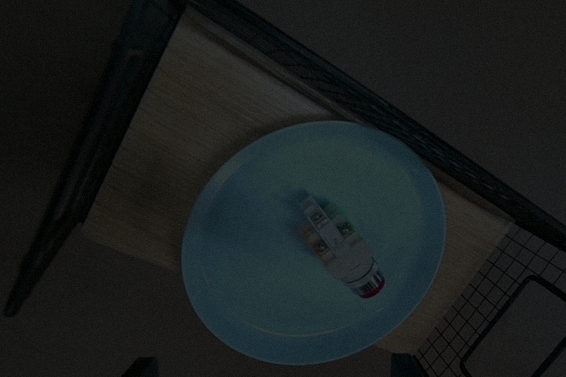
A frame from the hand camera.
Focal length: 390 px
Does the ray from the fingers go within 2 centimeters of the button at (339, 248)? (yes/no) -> No
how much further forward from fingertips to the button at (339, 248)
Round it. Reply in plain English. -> Estimated 9 centimeters.
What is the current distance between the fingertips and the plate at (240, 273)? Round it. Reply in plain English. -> The gap is 12 centimeters.
